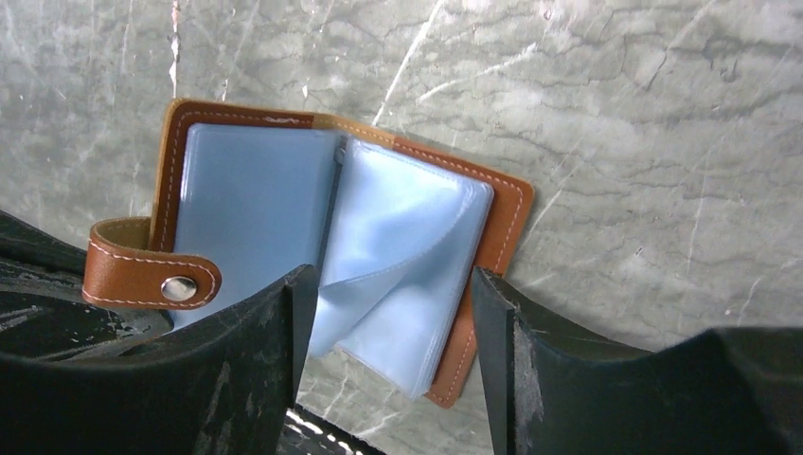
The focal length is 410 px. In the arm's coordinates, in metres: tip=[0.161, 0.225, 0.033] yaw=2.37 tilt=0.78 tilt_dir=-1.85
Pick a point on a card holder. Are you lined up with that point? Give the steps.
Card holder: pixel (291, 189)
Going straight down, the gripper lands at: (413, 264)
Error right in the image ≈ -0.041 m
Error up in the image ≈ 0.030 m
Image right, in the arm's axes = (cos(yaw), sin(yaw)) = (cos(2.37), sin(2.37)) = (-0.717, 0.697)
Image up, in the arm's axes = (-sin(yaw), cos(yaw)) = (-0.697, -0.717)
Move = error right × image right + error up × image up = -0.041 × (-0.717, 0.697) + 0.030 × (-0.697, -0.717) = (0.008, -0.050) m
Target = tip + move = (0.161, 0.225) + (0.008, -0.050) = (0.169, 0.175) m
Length of the move = √(0.008² + (-0.050)²) = 0.051 m
Lined up (within 0.02 m)? 0.051 ≥ 0.02, so no
